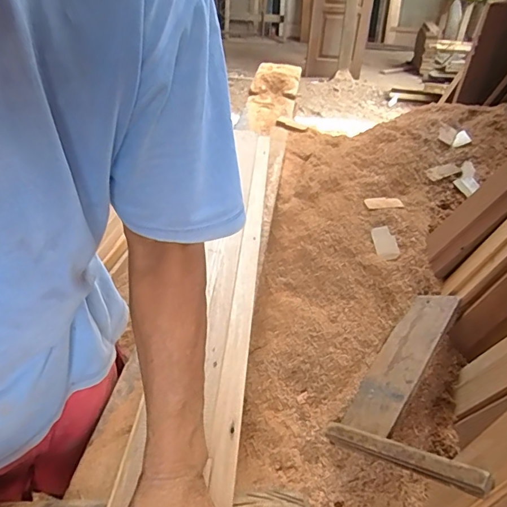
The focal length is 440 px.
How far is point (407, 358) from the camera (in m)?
0.907
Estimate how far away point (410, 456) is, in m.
0.715
